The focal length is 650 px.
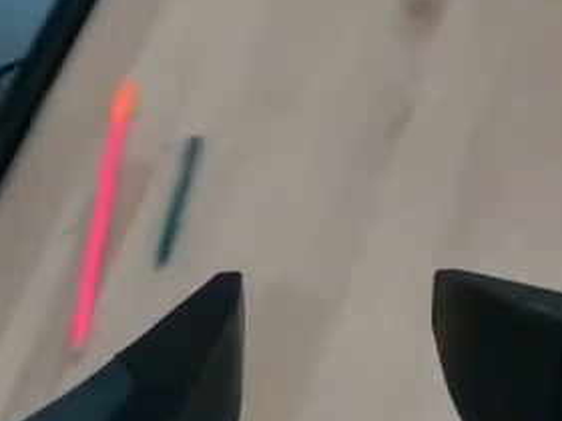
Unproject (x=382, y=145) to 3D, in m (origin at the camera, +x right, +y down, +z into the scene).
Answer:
(0.067, -0.043, 0.423)

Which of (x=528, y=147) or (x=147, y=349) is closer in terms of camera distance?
(x=147, y=349)

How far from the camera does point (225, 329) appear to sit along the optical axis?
0.08m

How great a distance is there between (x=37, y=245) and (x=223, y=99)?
15.7cm

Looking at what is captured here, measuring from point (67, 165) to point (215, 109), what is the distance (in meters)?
0.11

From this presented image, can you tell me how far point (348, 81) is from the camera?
17.23 inches

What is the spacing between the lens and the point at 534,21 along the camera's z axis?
0.44m

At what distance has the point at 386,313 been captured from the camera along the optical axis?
0.40 meters

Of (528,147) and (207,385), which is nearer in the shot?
(207,385)

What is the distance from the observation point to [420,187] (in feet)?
1.36

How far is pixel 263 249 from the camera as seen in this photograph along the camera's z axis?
16.20 inches

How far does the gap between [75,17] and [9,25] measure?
1118 millimetres

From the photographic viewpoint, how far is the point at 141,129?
44.1 cm

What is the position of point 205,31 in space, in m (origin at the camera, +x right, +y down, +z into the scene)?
(-0.054, -0.128, 0.458)

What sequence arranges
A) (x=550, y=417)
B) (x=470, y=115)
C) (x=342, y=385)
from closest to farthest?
(x=550, y=417), (x=342, y=385), (x=470, y=115)

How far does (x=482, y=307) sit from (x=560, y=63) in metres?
0.39

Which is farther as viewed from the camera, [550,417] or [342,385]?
[342,385]

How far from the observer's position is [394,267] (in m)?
0.40

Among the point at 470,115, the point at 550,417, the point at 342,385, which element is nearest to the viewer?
the point at 550,417

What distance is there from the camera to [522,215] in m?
0.40

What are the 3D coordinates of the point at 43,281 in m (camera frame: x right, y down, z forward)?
(-0.153, 0.046, 0.419)

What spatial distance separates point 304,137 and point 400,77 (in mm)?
78

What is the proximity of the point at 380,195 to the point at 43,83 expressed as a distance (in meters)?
0.25
